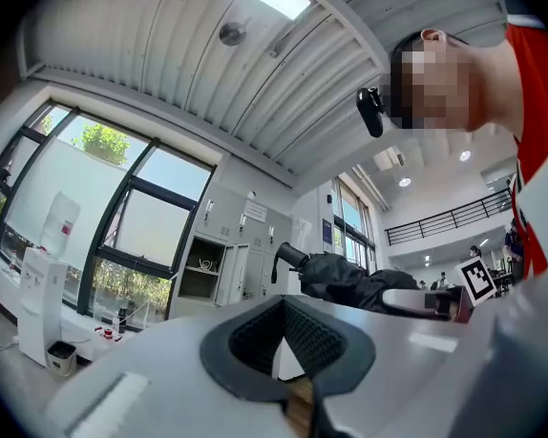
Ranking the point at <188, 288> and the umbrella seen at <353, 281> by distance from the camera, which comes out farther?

The point at <188, 288>

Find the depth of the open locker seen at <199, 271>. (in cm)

93.0 centimetres

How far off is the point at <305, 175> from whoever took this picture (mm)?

2290 millimetres

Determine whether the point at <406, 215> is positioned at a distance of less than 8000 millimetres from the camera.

Yes

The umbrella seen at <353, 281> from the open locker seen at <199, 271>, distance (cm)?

102.8 centimetres

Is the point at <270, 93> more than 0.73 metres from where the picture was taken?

Yes

